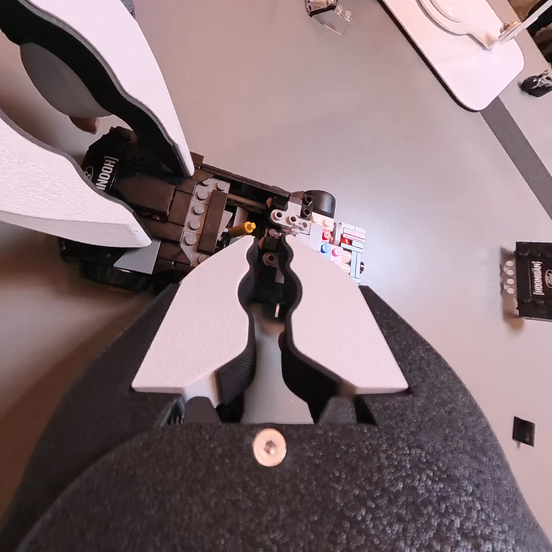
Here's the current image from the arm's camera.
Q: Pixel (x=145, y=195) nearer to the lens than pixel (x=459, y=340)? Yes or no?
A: Yes
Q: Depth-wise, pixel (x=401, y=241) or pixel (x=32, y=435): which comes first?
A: pixel (x=32, y=435)
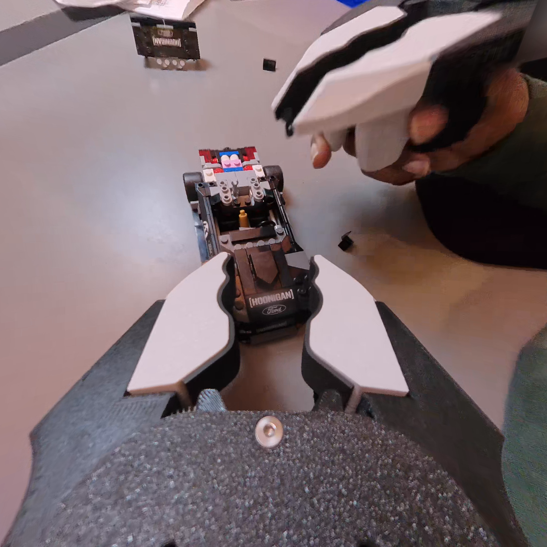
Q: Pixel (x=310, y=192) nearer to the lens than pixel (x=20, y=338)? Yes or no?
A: No
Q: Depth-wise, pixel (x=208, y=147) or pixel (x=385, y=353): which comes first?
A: pixel (x=385, y=353)
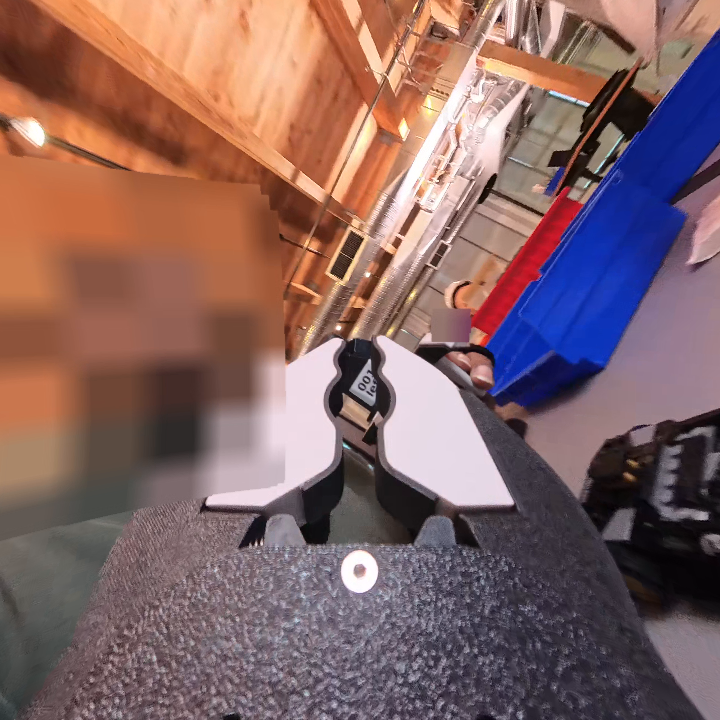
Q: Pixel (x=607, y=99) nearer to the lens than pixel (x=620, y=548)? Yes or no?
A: No
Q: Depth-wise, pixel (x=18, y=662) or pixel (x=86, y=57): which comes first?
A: pixel (x=18, y=662)
